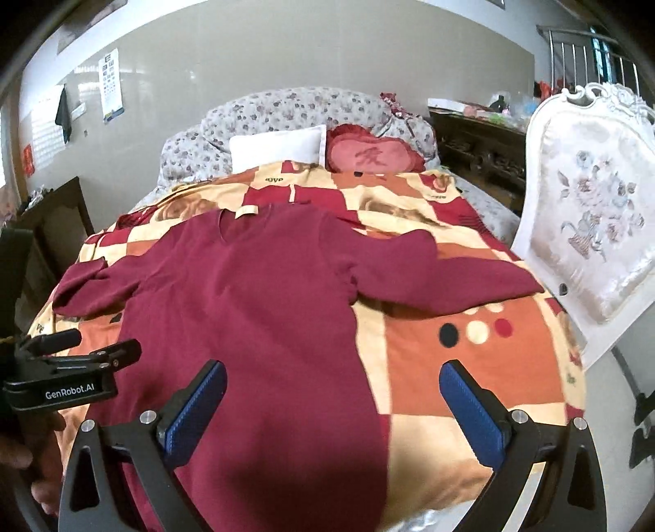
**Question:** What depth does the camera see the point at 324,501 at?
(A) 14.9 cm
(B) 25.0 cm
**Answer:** A

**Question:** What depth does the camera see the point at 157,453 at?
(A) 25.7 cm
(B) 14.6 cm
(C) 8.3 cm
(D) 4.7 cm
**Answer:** D

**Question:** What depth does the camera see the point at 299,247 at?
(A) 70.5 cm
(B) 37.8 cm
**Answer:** B

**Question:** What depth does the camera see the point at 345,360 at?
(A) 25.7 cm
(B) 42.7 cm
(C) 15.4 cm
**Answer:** A

